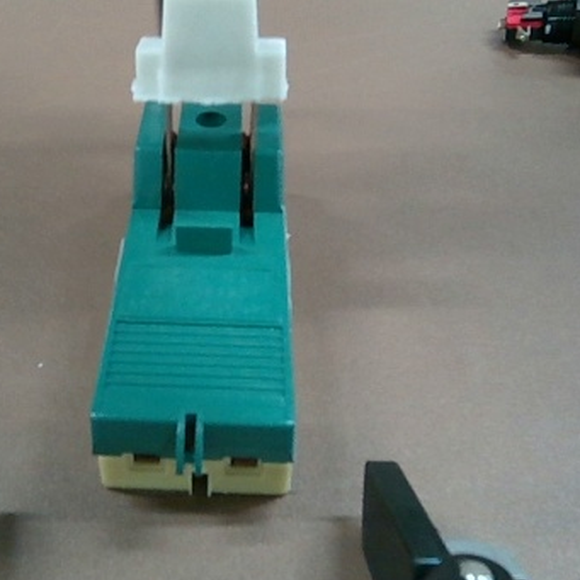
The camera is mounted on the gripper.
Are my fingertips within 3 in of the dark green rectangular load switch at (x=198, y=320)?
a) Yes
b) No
a
